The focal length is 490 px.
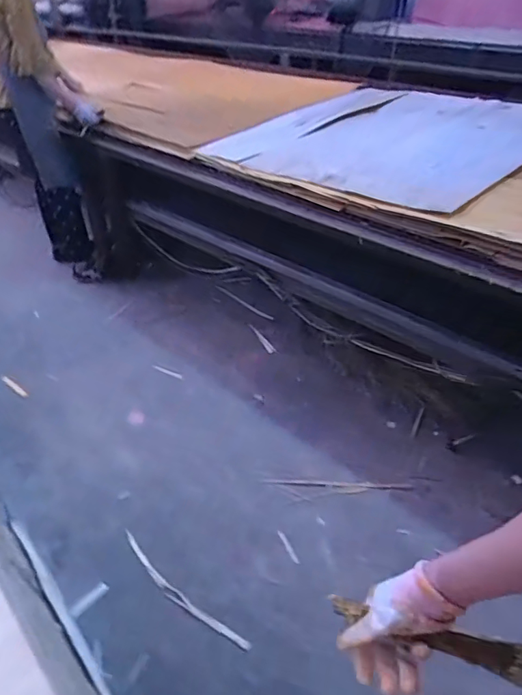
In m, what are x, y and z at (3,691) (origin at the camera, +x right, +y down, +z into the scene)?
(-0.343, 0.458, 0.659)

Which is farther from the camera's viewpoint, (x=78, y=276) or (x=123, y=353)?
(x=78, y=276)

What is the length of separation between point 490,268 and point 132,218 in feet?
6.319

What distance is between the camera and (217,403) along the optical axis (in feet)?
6.546

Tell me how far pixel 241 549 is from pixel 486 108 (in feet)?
6.788

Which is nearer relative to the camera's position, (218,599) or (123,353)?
(218,599)

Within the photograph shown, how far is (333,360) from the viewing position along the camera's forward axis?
204.2 centimetres

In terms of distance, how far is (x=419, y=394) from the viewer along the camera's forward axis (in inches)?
72.03

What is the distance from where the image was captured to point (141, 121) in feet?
8.549

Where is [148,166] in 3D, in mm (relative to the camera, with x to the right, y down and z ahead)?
(-508, -816, 2234)

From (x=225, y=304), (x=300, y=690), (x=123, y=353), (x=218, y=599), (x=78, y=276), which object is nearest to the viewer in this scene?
(x=300, y=690)

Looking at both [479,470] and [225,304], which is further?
[225,304]

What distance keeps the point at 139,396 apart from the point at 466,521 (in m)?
1.255

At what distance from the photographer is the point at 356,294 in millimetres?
1714

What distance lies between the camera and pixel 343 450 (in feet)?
5.647

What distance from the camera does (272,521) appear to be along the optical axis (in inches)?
60.06

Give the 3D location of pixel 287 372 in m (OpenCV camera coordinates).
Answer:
(0.112, 0.106, 2.102)

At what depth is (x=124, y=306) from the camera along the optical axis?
2.471m

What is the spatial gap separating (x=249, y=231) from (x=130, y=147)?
2.827 ft

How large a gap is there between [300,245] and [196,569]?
110.9 centimetres

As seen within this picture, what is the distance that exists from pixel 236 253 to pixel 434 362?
3.152ft

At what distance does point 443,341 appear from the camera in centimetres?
151.8

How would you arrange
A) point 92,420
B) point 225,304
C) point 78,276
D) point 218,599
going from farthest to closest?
point 78,276 → point 225,304 → point 92,420 → point 218,599
